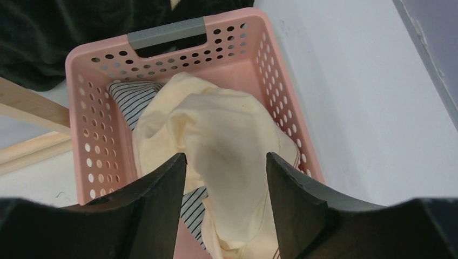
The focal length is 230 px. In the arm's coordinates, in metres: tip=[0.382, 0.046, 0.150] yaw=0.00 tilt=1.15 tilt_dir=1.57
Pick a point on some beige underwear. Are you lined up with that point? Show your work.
Beige underwear: at (216, 129)
Where the gripper would land, going straight down: (225, 161)
Offset right in the image ≈ -0.008 m
Offset up in the image ≈ 0.023 m
Image right, in the arm's axes = (cos(yaw), sin(yaw)) = (cos(0.00), sin(0.00)) = (1.000, 0.000)
Image up, in the arm's axes = (-sin(yaw), cos(yaw)) = (0.000, 1.000)
Move = offset right · image right + offset up · image up = -0.008 · (1.000, 0.000) + 0.023 · (0.000, 1.000) = (-0.008, 0.023) m
Goal = tip + move = (0.382, 0.046) + (-0.008, 0.023) = (0.374, 0.069) m
Distance to move = √((-0.008)² + 0.023²) = 0.024 m
Lined up (within 0.02 m)? 0.024 ≥ 0.02, so no
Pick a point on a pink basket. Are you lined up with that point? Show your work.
Pink basket: at (167, 33)
Where the gripper would land, going straight down: (225, 161)
Offset right in the image ≈ -0.060 m
Offset up in the image ≈ 0.133 m
Image right, in the arm's axes = (cos(yaw), sin(yaw)) = (cos(0.00), sin(0.00)) = (1.000, 0.000)
Image up, in the arm's axes = (-sin(yaw), cos(yaw)) = (0.000, 1.000)
Move = offset right · image right + offset up · image up = -0.060 · (1.000, 0.000) + 0.133 · (0.000, 1.000) = (-0.060, 0.133) m
Goal = tip + move = (0.382, 0.046) + (-0.060, 0.133) = (0.322, 0.179) m
Distance to move = √((-0.060)² + 0.133²) = 0.146 m
Lined up (within 0.02 m)? 0.146 ≥ 0.02, so no
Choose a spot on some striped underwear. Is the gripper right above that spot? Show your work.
Striped underwear: at (135, 97)
Where the gripper would land, going straight down: (225, 161)
Offset right in the image ≈ -0.105 m
Offset up in the image ≈ 0.082 m
Image right, in the arm's axes = (cos(yaw), sin(yaw)) = (cos(0.00), sin(0.00)) = (1.000, 0.000)
Image up, in the arm's axes = (-sin(yaw), cos(yaw)) = (0.000, 1.000)
Move = offset right · image right + offset up · image up = -0.105 · (1.000, 0.000) + 0.082 · (0.000, 1.000) = (-0.105, 0.082) m
Goal = tip + move = (0.382, 0.046) + (-0.105, 0.082) = (0.277, 0.128) m
Distance to move = √((-0.105)² + 0.082²) = 0.133 m
Lined up (within 0.02 m)? 0.133 ≥ 0.02, so no
